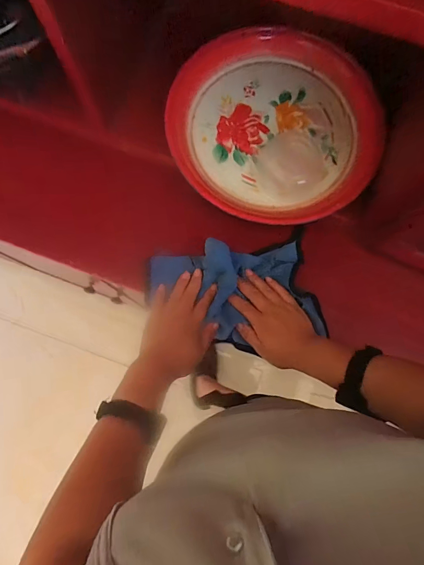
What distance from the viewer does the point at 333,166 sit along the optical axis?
55.7cm

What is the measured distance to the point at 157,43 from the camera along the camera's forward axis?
0.54m

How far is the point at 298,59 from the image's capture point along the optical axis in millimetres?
579

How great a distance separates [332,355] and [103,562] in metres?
0.37

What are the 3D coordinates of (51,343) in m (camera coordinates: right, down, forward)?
(-0.627, 0.238, 1.330)

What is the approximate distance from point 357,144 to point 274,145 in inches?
5.74

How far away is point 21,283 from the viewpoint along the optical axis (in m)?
1.32

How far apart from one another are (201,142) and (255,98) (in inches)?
4.78

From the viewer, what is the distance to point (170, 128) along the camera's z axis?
20.67 inches

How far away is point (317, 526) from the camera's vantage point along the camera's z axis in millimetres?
183

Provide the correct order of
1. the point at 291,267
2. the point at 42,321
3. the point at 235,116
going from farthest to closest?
1. the point at 42,321
2. the point at 235,116
3. the point at 291,267

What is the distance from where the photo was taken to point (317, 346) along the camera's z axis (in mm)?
483

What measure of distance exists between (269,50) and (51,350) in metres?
1.25

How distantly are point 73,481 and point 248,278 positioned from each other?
13.26 inches

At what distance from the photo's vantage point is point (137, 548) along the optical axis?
19.8 cm

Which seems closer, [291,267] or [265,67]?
[291,267]

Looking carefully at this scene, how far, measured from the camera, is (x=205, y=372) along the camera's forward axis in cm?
127.0

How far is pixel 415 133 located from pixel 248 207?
0.914ft

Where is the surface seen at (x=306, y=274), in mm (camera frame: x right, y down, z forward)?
(200, -16, 720)

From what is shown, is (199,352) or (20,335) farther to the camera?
(20,335)

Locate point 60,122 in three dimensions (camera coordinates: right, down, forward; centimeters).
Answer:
(-26.9, -28.4, 60.2)

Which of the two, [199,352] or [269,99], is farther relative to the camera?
[269,99]

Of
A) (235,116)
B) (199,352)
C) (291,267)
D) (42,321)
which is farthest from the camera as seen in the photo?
(42,321)
